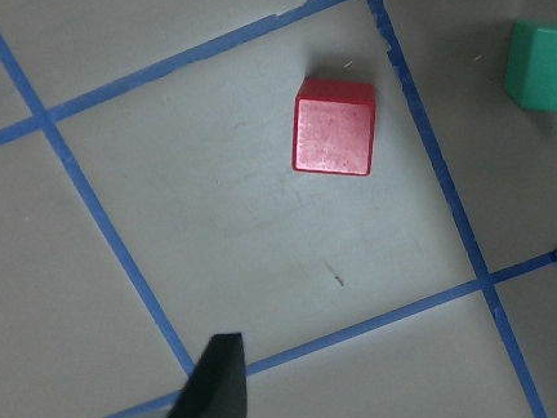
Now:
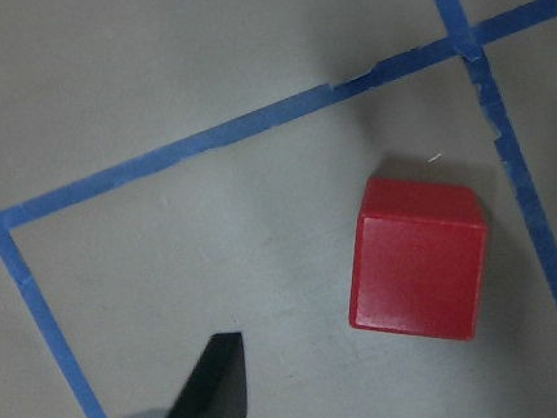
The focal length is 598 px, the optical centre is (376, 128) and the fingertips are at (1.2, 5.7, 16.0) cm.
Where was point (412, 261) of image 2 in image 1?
[331, 126]
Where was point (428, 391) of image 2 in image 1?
[346, 223]
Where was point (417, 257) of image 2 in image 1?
[334, 124]
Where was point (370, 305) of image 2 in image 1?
[304, 154]
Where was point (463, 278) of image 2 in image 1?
[364, 135]
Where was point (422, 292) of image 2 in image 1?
[338, 145]
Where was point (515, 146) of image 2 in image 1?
[400, 56]
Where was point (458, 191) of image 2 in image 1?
[363, 85]
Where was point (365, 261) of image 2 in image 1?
[300, 126]
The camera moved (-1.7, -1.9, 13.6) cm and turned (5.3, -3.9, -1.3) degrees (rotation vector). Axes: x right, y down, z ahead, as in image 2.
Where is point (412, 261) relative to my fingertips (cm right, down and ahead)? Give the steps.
In image 1: (331, 126)
Lens distortion: small
Without the rotation = (331, 126) rotated by (-5.3, 3.9, 1.3) degrees = (371, 181)
Shift in y = 181 - 261 = -80 px
Pixels from centre = 181 - 128 = 53 px
Depth = (focal length · move down - pixels from centre · move ahead) / shift = (598 · (-1.9) - 53 · 13.6) / (-80) = (-1136.2 - 720.8) / (-80) = -1857 / (-80) = 23.2 cm
Right of the camera = (x - centre x) · depth / focal length = (412 - 376) · 23.2 / 598 = 1.4 cm
Down from the camera = (y - centre y) · depth / focal length = (261 - 128) · 23.2 / 598 = 5.2 cm
Offset = (right, down, depth) - fingertips = (1.4, 5.2, 23.2) - (1.2, 5.7, 16.0) = (0.2, -0.5, 7.2) cm
Between the fingers? no
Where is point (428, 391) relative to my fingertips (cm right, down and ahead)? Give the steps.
In image 1: (346, 223)
Lens distortion: small
Without the rotation = (346, 223) rotated by (-5.3, 3.9, 1.3) degrees = (384, 280)
Shift in y = 280 - 391 = -111 px
Pixels from centre = 280 - 128 = 152 px
Depth = (focal length · move down - pixels from centre · move ahead) / shift = (598 · (-1.9) - 152 · 13.6) / (-111) = (-1136.2 - 2067.2) / (-111) = -3203.4 / (-111) = 28.9 cm
Right of the camera = (x - centre x) · depth / focal length = (428 - 376) · 28.9 / 598 = 2.5 cm
Down from the camera = (y - centre y) · depth / focal length = (391 - 128) · 28.9 / 598 = 12.7 cm
Offset = (right, down, depth) - fingertips = (2.5, 12.7, 28.9) - (1.2, 5.7, 16.0) = (1.3, 7.0, 12.9) cm
Between the fingers? no
